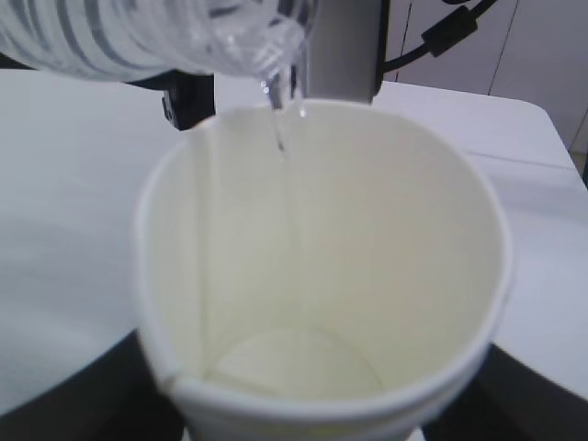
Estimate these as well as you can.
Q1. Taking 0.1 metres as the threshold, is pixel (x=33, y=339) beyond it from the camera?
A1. yep

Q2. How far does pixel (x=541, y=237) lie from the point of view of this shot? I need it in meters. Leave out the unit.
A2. 0.289

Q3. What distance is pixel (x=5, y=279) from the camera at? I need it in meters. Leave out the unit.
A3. 0.235

